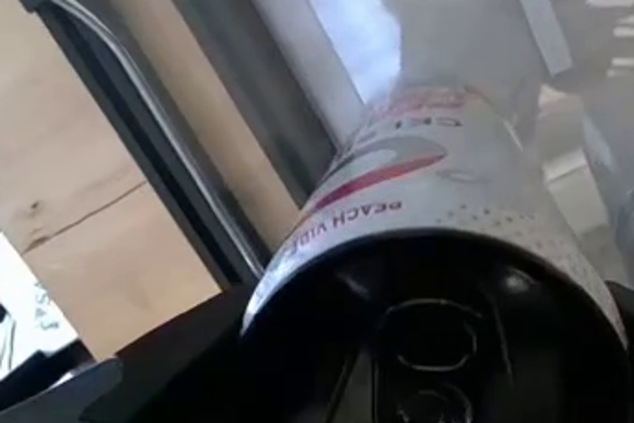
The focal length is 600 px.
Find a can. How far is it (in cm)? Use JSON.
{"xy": [434, 418], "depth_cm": 8.3}
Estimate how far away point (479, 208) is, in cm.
8.2
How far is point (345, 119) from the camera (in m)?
0.252
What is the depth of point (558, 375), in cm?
8.1
